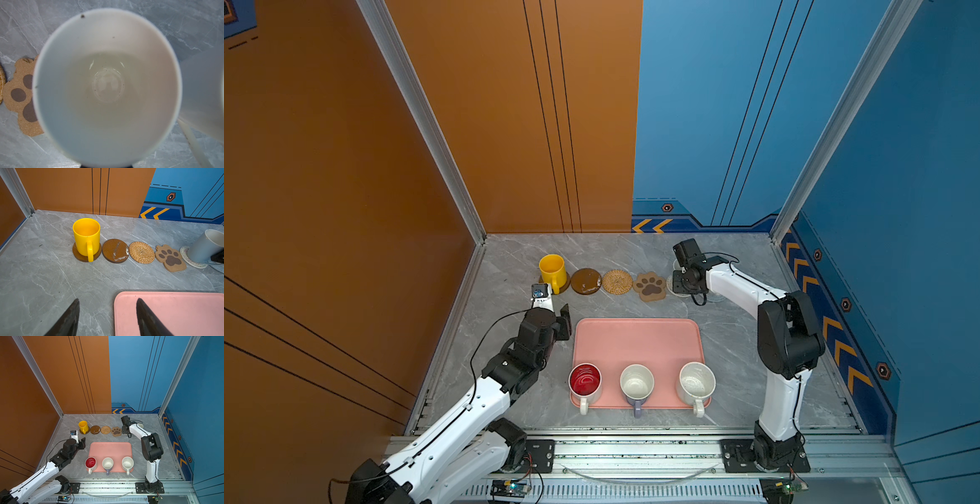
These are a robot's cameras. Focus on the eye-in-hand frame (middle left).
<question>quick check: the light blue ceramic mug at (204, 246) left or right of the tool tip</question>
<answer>Right.</answer>
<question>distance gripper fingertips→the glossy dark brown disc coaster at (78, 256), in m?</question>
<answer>Roughly 0.263 m.</answer>
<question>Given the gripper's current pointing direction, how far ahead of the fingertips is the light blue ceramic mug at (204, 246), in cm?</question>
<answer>Roughly 23.0 cm.</answer>
